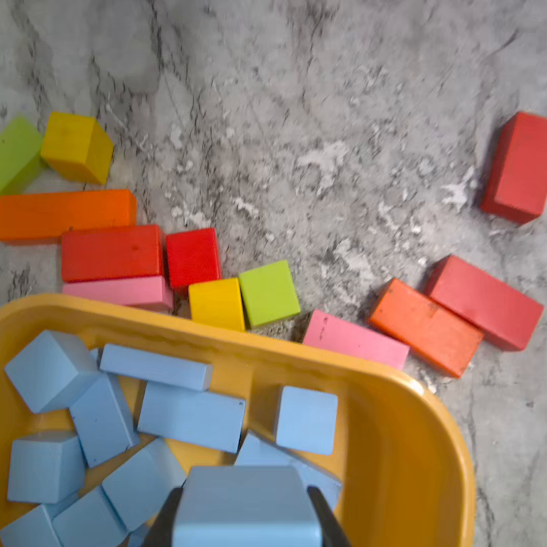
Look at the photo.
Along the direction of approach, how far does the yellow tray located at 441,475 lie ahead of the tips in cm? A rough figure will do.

Roughly 4 centimetres ahead of the tips.

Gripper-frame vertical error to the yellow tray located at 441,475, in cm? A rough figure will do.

Shift 4 centimetres down.

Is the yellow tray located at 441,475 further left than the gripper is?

No

